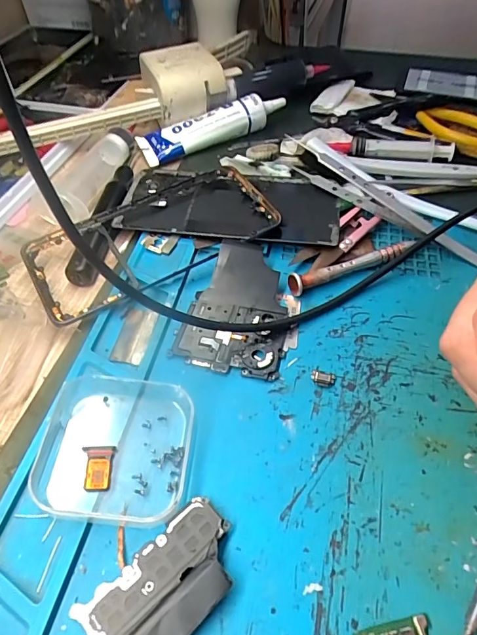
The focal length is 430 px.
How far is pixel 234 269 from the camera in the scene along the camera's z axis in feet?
0.878

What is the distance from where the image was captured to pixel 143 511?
186 mm

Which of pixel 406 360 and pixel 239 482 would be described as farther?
pixel 406 360

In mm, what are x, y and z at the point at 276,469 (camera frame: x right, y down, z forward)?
(17, 70, 198)

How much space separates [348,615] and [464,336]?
0.391 feet

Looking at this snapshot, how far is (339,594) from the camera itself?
0.167 m

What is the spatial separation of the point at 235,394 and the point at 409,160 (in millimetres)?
255

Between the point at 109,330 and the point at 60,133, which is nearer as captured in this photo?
the point at 109,330

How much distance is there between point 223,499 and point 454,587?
0.315 feet

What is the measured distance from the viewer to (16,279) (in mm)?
284

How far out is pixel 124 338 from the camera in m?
0.247

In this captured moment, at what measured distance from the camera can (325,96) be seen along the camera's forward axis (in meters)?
0.410

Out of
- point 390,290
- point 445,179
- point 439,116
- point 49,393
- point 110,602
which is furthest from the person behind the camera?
point 439,116

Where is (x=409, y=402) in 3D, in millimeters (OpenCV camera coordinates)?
(86, 43, 219)

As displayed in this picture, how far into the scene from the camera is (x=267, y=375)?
0.227 metres

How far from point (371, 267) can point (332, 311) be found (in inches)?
1.82

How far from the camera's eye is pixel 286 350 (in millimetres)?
240

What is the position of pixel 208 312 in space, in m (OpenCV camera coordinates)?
(-0.018, -0.003, 0.256)

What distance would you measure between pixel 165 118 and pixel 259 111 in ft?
0.274

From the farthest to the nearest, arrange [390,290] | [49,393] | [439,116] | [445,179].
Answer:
[439,116]
[445,179]
[390,290]
[49,393]

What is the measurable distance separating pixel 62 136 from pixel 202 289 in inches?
8.22

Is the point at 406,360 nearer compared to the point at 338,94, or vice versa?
the point at 406,360

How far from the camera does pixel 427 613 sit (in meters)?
0.162
